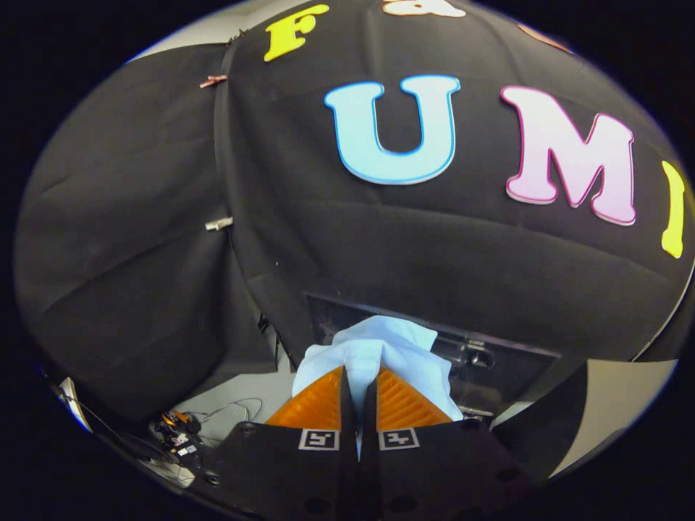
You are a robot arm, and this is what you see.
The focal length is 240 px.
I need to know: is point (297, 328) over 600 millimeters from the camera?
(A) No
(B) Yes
B

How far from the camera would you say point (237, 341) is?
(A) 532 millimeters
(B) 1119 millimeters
B

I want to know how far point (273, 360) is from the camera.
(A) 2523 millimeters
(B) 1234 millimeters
B

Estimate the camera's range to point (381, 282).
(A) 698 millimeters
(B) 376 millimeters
A

